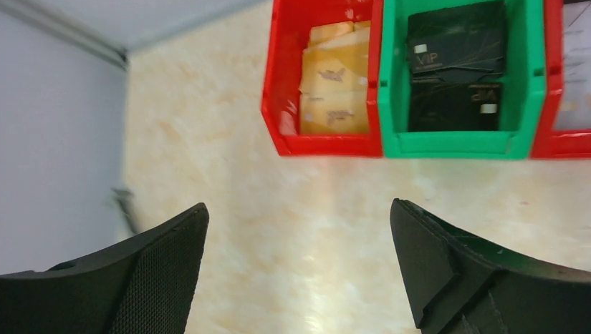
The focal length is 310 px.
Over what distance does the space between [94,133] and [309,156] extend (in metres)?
0.389

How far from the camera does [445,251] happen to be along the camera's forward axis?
0.303 ft

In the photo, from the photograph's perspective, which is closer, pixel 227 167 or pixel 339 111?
pixel 339 111

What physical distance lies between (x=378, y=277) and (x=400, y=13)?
10.70 inches

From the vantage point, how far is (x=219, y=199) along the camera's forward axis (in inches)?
16.62

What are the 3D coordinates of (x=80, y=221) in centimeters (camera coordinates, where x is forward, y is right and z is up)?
(49.0, -33.7, -8.6)

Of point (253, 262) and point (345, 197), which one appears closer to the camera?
point (345, 197)

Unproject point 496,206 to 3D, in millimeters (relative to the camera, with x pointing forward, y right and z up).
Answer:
(289, 193, -38)

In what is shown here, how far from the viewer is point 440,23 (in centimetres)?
32.5

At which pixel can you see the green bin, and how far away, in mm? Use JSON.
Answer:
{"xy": [453, 144], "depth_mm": 275}

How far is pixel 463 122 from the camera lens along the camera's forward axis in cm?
30.5

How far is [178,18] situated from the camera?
1.630 ft

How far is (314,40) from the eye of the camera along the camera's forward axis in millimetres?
390

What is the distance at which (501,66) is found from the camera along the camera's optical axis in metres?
0.290

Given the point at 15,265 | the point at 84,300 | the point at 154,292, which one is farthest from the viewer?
the point at 15,265

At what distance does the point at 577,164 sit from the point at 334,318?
27.7 centimetres

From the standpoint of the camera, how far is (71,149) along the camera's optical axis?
493 mm

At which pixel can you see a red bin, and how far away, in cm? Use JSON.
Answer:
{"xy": [281, 104], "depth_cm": 34.6}

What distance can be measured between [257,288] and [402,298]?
16.9 cm
